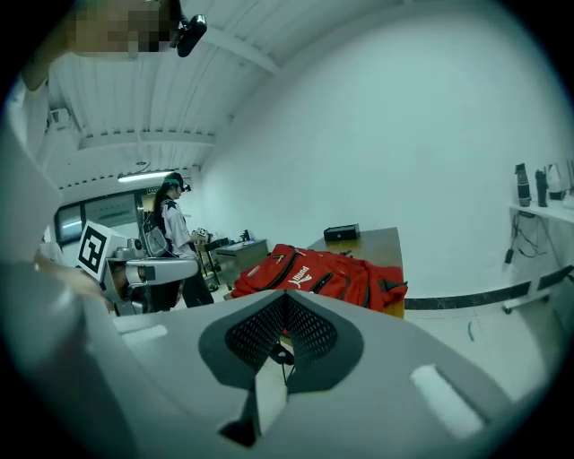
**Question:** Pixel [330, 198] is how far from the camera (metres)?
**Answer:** Approx. 1.10 metres

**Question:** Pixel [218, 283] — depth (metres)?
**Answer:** Approx. 2.28 metres

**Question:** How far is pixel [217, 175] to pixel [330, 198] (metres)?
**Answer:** Approx. 2.34 metres

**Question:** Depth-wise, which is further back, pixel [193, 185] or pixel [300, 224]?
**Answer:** Pixel [193, 185]

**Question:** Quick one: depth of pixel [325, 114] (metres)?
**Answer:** Approx. 0.93 metres

